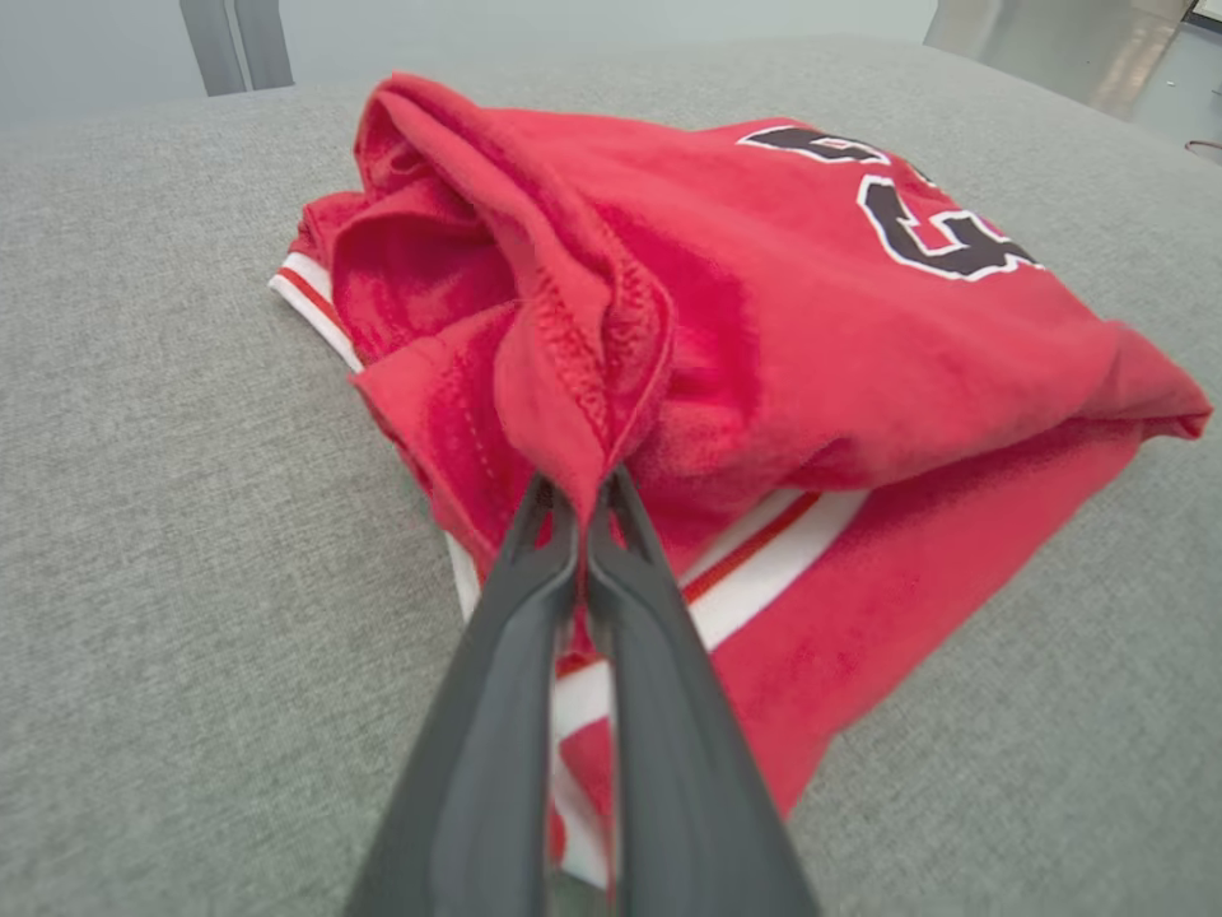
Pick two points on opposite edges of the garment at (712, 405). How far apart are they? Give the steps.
True size ≈ 17.9 cm
Endpoints: (356, 142), (981, 604)
Size in the image = sqrt((981 - 356)^2 + (604 - 142)^2) = 777 px
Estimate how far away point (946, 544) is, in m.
0.139
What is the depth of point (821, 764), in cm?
11.7
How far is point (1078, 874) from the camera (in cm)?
11.4
